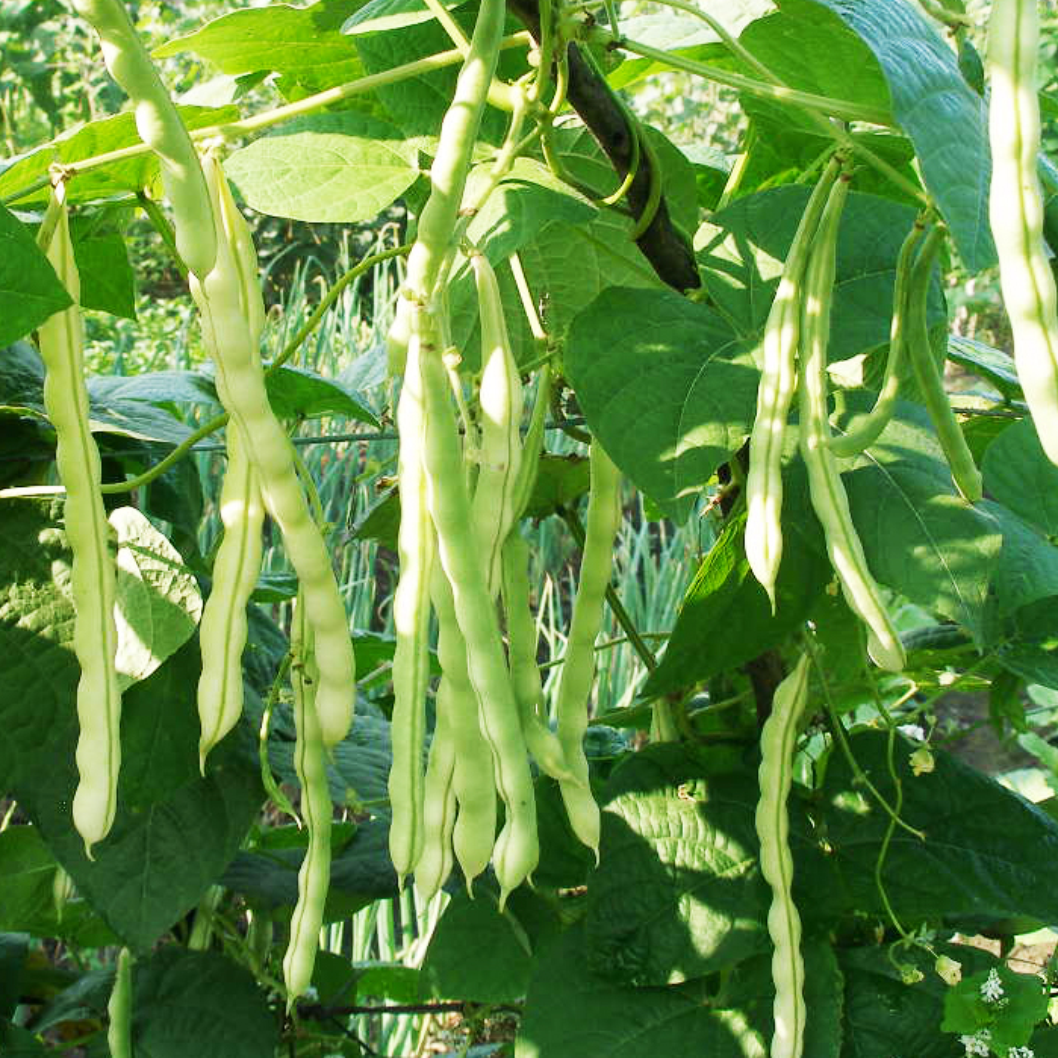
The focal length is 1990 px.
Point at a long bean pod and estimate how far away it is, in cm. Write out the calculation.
Pixel: (84, 538)
Edges: (56, 188), (102, 837)
Span in the image = √((102 - 56)² + (837 - 188)²) = 651 px
Actual span ≈ 17.0 cm
Distance = focal length · actual span / span in the image = 1990 · 17.0 / 651 = 52.0 cm
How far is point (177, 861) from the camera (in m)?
0.642
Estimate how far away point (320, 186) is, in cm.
57.8
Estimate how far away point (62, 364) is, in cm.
51.8
